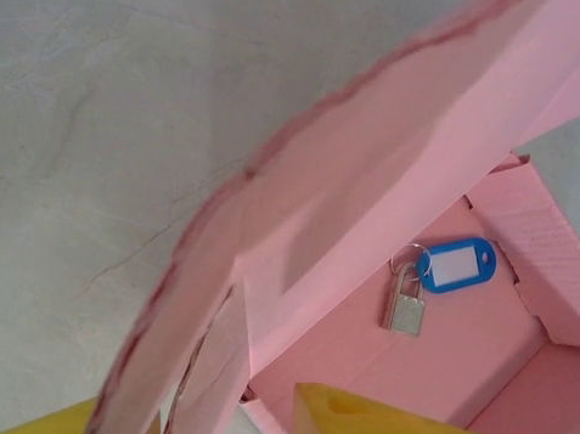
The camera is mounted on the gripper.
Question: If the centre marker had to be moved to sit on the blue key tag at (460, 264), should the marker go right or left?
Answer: Right.

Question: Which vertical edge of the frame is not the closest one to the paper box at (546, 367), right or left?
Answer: Left.

